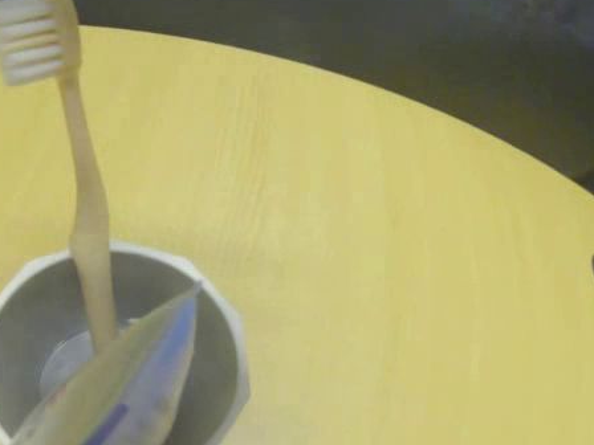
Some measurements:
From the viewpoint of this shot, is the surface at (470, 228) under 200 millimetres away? Nope
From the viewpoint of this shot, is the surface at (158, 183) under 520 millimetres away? Yep
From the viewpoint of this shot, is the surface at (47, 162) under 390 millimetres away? Yep
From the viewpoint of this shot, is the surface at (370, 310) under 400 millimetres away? Yep
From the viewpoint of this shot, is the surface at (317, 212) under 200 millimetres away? Nope
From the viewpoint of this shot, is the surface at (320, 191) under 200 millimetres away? Nope
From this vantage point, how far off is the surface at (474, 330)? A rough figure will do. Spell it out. Three hundred four millimetres
